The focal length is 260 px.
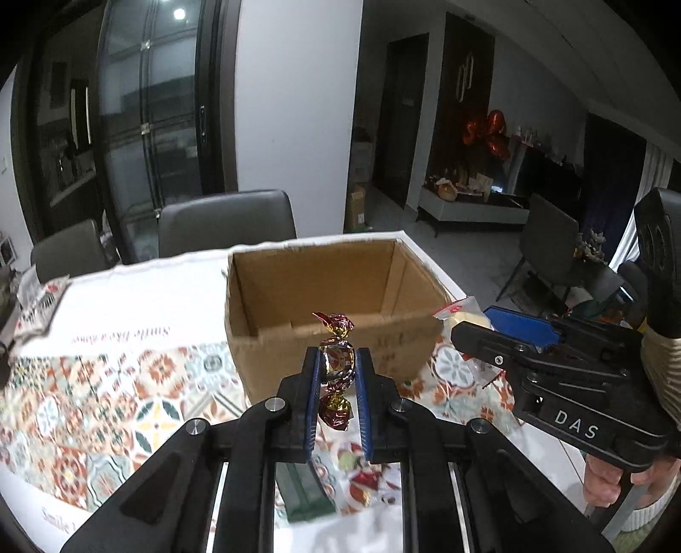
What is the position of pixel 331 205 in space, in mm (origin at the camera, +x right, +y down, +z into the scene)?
(-32, -475, 1425)

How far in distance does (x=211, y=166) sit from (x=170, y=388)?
1.213 metres

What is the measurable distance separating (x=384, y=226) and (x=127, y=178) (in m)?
2.116

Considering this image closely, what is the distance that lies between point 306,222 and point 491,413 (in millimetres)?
1338

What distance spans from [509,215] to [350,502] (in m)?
3.069

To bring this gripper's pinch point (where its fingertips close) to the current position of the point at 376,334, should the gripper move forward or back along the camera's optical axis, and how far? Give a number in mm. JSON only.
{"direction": "forward", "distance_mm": 112}

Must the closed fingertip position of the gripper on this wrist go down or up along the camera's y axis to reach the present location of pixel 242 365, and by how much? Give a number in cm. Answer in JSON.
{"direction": "down", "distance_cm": 3.5}

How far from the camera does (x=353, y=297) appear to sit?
0.404 metres

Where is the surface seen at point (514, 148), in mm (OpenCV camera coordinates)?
(2044, -1628, 2188)

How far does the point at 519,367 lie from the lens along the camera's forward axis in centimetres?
9.7

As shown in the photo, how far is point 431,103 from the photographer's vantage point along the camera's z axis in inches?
74.36

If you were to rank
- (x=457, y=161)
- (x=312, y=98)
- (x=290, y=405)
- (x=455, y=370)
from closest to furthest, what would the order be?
(x=290, y=405) < (x=455, y=370) < (x=312, y=98) < (x=457, y=161)

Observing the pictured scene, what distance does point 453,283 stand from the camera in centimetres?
53.8

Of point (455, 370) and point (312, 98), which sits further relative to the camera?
point (312, 98)

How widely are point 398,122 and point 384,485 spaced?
321.9 centimetres

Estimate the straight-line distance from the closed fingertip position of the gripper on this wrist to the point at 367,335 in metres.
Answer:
0.113

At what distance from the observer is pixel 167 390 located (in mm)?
302

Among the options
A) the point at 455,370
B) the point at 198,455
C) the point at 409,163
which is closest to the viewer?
the point at 198,455

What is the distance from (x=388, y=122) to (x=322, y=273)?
318.7 cm

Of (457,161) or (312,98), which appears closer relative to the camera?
(312,98)

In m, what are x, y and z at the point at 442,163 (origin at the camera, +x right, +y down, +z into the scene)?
(1.024, -1.230, 2.213)

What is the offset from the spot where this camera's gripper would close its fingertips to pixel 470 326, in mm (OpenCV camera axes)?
(77, -14, 6)

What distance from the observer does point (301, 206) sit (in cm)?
137.7

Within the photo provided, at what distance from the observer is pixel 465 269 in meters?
1.930

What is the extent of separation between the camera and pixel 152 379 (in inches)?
12.15

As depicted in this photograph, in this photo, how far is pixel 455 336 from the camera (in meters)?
0.142

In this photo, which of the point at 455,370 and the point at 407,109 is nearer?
the point at 455,370
